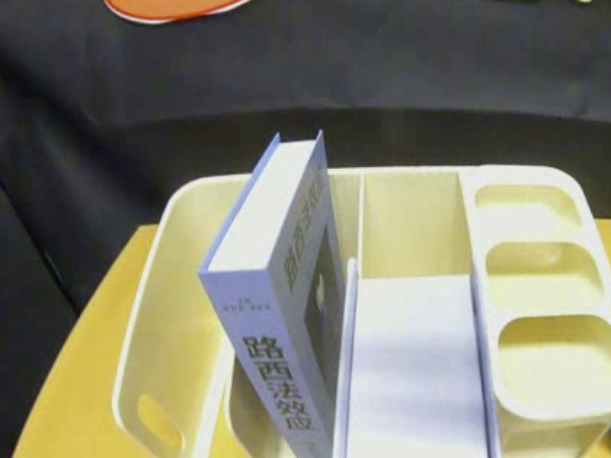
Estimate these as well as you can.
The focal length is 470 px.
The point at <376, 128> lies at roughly 544 millimeters from the camera.
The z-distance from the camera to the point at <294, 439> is 274 millimeters.
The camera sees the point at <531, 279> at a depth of 296 millimeters.
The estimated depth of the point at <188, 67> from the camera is 542 millimeters.
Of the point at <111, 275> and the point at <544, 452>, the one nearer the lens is the point at <544, 452>.
